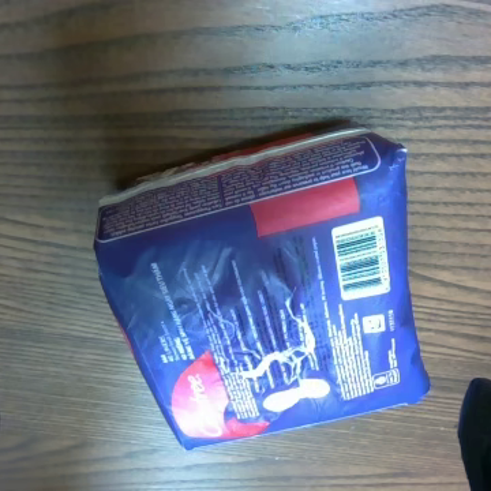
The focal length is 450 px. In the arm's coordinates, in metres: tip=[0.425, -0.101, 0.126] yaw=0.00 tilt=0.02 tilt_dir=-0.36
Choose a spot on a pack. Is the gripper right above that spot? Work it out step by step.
Pack: at (250, 244)
Going straight down, the gripper lands at: (213, 248)
Gap right in the image ≈ 0.014 m
Gap up in the image ≈ 0.002 m
Image right, in the arm's axes = (cos(yaw), sin(yaw)) = (cos(0.00), sin(0.00)) = (1.000, 0.000)
Image up, in the arm's axes = (-sin(yaw), cos(yaw)) = (0.000, 1.000)
Move = gap right × image right + gap up × image up = 0.014 × (1.000, 0.000) + 0.002 × (0.000, 1.000) = (0.014, 0.002) m
Target = tip + move = (0.425, -0.101) + (0.014, 0.002) = (0.439, -0.099) m
Distance to move = √(0.014² + 0.002²) = 0.014 m
Lined up (within 0.02 m)? 0.014 < 0.02, so yes
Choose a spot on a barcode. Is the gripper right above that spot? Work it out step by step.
Barcode: at (359, 237)
Going straight down, the gripper lands at: (213, 248)
Gap right in the image ≈ 0.053 m
Gap up in the image ≈ 0.005 m
Image right, in the arm's axes = (cos(yaw), sin(yaw)) = (cos(0.00), sin(0.00)) = (1.000, 0.000)
Image up, in the arm's axes = (-sin(yaw), cos(yaw)) = (0.000, 1.000)
Move = gap right × image right + gap up × image up = 0.053 × (1.000, 0.000) + 0.005 × (0.000, 1.000) = (0.053, 0.005) m
Target = tip + move = (0.425, -0.101) + (0.053, 0.005) = (0.478, -0.096) m
Distance to move = √(0.053² + 0.005²) = 0.053 m
Lined up (within 0.02 m)? 0.053 ≥ 0.02, so no
